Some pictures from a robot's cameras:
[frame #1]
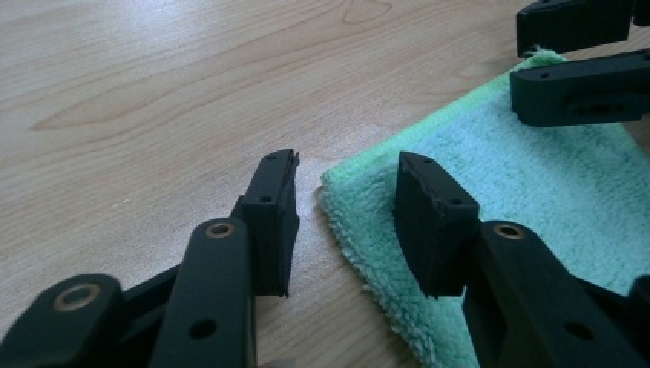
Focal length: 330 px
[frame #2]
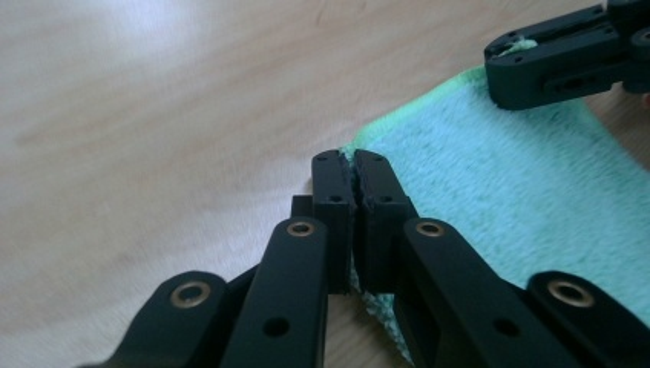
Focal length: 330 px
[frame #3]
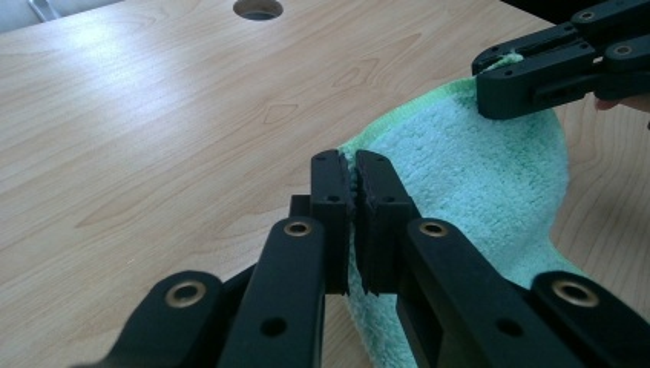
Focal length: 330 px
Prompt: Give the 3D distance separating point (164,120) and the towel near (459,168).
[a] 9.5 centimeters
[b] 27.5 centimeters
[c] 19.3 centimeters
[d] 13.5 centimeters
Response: c

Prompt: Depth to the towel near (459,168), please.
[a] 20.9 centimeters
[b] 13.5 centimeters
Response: b

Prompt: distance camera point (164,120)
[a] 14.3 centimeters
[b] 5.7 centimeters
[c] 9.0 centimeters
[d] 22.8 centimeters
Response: d

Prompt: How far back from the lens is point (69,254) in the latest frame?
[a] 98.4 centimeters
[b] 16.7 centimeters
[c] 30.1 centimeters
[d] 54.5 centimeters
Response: b

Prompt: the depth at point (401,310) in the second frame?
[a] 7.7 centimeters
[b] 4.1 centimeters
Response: a

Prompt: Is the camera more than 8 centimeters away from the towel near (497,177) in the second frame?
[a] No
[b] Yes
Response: b

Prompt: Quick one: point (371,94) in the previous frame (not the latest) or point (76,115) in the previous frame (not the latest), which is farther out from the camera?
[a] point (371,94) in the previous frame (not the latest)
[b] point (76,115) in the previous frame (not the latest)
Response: a

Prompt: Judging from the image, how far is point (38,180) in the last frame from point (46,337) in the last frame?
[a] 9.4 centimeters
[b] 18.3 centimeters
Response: a

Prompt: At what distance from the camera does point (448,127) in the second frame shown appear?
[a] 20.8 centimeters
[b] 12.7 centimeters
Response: b

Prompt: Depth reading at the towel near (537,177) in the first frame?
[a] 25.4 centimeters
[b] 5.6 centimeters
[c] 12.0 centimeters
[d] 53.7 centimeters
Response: c

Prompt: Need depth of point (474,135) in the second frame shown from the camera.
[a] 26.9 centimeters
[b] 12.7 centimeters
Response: b

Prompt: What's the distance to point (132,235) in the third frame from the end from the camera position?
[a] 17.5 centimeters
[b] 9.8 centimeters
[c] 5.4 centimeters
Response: b

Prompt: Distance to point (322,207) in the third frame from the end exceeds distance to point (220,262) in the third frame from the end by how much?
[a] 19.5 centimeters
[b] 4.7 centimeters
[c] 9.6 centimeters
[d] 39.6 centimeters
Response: b

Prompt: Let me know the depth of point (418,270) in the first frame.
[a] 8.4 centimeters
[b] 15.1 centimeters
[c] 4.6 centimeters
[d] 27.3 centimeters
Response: a

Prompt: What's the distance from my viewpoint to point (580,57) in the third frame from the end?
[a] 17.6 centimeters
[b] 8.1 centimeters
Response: a

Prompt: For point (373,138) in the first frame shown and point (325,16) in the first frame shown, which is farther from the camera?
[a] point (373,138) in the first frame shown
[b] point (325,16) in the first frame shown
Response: b

